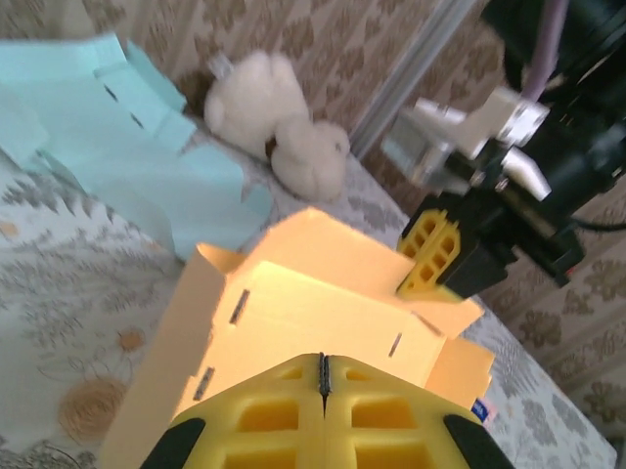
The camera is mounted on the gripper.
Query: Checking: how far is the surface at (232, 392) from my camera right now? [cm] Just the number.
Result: 7.3
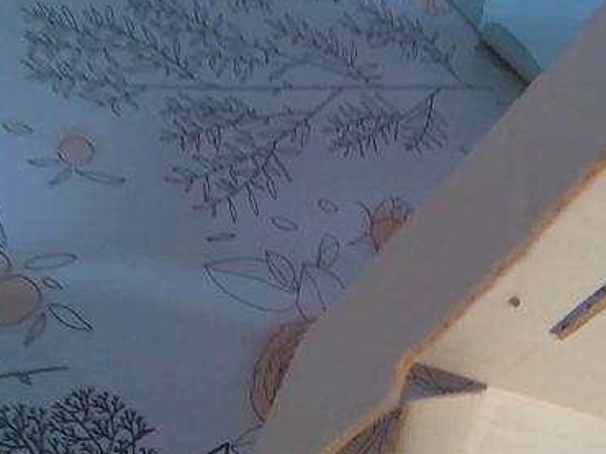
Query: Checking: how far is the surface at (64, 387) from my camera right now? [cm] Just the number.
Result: 14.6
